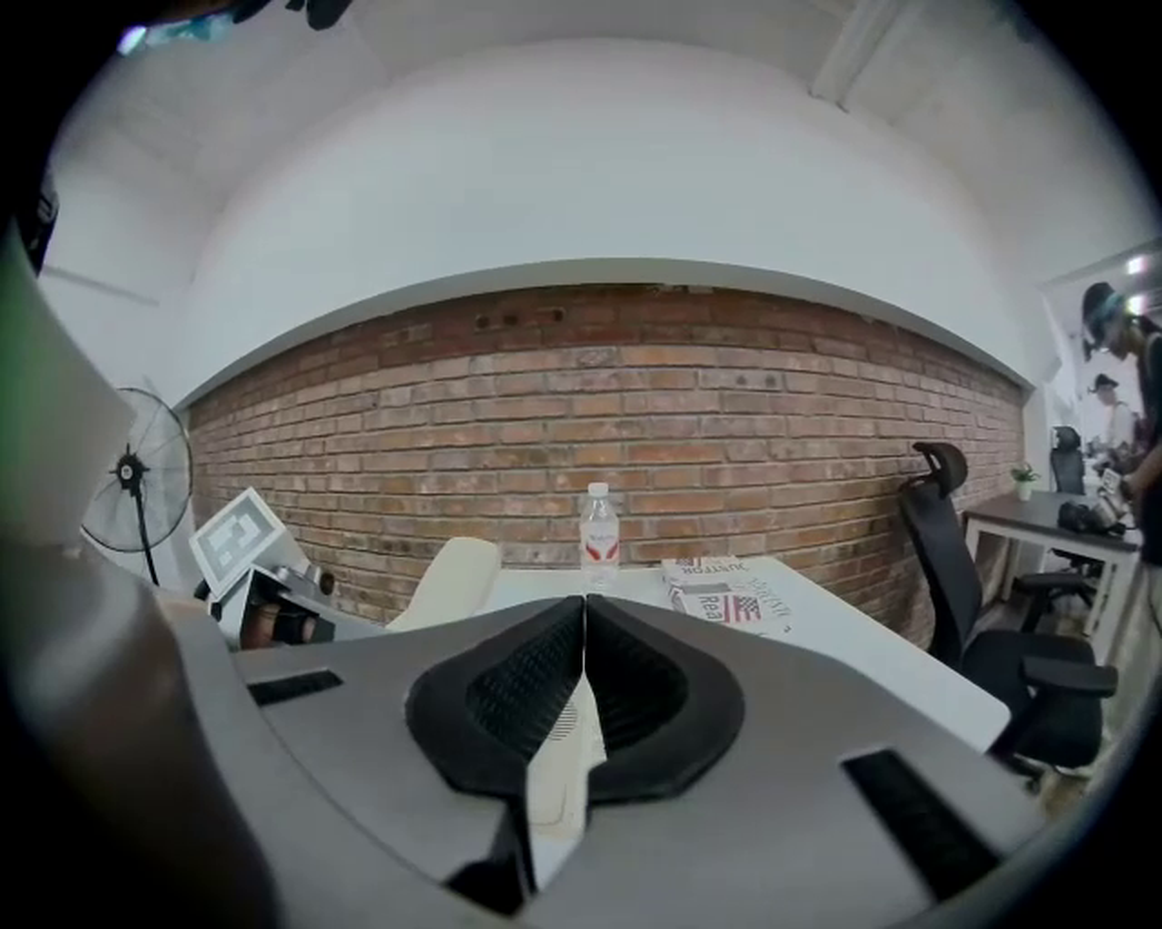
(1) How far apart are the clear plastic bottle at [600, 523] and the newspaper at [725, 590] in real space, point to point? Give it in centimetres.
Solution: Close to 25.4 cm.
